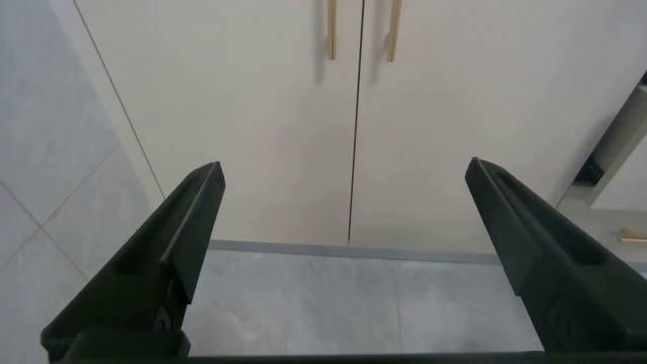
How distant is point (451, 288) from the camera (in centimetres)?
77.1

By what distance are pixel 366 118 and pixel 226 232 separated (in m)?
0.403

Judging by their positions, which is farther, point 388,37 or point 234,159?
point 234,159

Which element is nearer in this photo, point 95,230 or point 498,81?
point 498,81

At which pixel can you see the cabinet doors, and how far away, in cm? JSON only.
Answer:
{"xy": [253, 101], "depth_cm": 50.6}

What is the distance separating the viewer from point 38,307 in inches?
17.73

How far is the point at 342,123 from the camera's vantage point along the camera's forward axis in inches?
20.50

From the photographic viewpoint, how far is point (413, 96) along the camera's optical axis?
478 millimetres

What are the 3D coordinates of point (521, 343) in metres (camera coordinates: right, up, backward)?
(0.427, -0.329, -0.685)

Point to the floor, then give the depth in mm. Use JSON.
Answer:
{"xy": [334, 302], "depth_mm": 759}

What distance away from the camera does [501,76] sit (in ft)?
1.464

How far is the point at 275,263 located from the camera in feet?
2.744

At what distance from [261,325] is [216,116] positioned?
466 millimetres

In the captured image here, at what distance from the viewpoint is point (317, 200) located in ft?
2.106

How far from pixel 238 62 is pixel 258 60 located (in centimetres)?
3.0

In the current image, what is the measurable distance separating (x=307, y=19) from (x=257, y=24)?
0.068 metres

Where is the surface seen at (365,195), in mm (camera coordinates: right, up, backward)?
(86, -15, -624)

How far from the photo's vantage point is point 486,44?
1.378 ft

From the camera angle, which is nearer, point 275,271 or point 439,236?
point 439,236
